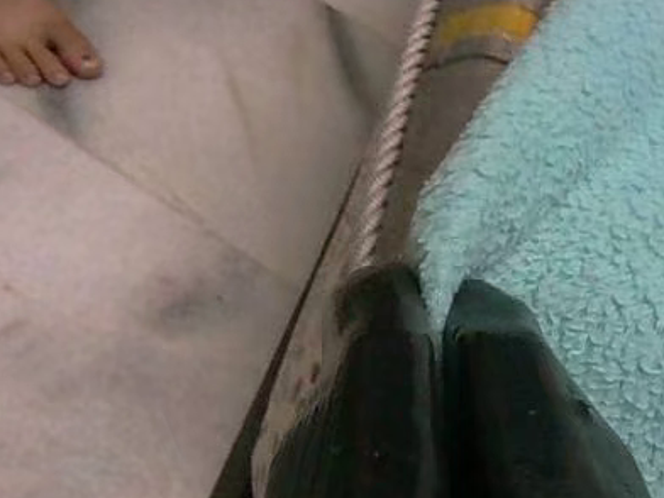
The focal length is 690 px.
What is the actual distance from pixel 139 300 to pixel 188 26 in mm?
314

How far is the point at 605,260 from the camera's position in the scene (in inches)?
3.95

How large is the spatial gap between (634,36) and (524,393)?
0.271ft

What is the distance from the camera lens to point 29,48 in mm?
628

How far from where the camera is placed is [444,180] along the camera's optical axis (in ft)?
0.301

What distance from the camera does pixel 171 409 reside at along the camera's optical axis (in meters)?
0.524

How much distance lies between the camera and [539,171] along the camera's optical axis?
9.9cm

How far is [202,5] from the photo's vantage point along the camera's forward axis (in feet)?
2.427

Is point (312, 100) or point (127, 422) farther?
point (312, 100)

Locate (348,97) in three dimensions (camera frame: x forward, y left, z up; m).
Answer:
(0.725, -0.018, 0.159)

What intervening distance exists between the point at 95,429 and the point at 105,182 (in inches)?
8.69

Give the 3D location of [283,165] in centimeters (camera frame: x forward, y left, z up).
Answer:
(66.3, 4.5, 8.0)

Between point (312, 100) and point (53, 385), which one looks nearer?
point (53, 385)

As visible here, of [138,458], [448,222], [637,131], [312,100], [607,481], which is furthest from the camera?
[312,100]

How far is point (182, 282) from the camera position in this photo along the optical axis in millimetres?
580

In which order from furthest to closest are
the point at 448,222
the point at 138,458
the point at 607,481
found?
1. the point at 138,458
2. the point at 448,222
3. the point at 607,481

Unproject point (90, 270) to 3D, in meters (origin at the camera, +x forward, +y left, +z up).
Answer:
(0.570, 0.194, -0.017)

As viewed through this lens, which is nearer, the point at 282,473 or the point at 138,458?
the point at 282,473

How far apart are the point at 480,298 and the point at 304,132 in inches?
24.41

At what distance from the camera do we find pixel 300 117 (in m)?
0.697

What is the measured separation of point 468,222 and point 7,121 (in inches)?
24.52

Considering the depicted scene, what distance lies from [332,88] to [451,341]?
674mm

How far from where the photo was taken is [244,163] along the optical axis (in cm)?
65.4
